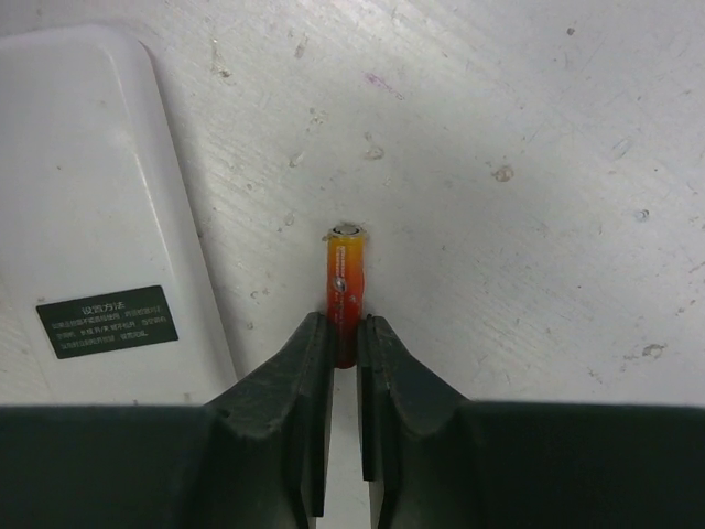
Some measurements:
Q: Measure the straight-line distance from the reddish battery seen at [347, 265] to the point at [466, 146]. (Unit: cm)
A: 4.7 cm
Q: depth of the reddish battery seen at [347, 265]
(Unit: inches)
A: 5.3 in
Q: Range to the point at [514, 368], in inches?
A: 6.1 in
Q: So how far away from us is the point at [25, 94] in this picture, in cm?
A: 11.2 cm
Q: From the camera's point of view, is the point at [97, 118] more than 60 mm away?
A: yep
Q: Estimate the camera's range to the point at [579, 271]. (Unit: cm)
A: 14.4 cm
